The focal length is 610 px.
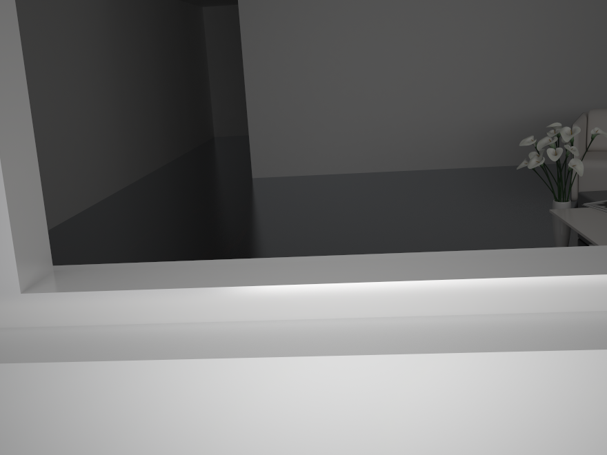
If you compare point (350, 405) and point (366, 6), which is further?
point (366, 6)

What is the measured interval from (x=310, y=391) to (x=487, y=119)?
556 cm

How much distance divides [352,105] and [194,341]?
227 inches

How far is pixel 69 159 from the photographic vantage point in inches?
218

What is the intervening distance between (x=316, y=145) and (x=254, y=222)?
195 cm

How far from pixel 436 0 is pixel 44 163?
4.11 metres

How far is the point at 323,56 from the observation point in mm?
6358

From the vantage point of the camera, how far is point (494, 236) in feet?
13.7

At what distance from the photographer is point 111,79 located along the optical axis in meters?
6.44

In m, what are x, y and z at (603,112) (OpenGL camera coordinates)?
(2.53, 0.97, -4.99)

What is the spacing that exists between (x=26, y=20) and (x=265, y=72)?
8.07 feet

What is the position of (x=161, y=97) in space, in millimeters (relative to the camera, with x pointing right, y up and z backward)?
(-1900, 1731, -8003)

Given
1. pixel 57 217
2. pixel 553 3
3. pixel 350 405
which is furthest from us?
pixel 553 3

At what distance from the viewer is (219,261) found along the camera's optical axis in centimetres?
132

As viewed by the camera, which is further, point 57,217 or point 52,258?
point 57,217

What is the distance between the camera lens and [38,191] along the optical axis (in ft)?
3.59

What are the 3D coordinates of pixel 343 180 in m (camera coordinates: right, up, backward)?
(0.41, 0.49, -6.32)

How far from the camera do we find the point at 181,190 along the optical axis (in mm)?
6404

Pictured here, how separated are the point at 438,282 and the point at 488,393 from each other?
514 millimetres

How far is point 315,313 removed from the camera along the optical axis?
1005 millimetres

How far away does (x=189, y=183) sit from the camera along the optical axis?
267 inches

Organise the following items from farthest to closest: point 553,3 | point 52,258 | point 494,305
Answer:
1. point 553,3
2. point 52,258
3. point 494,305
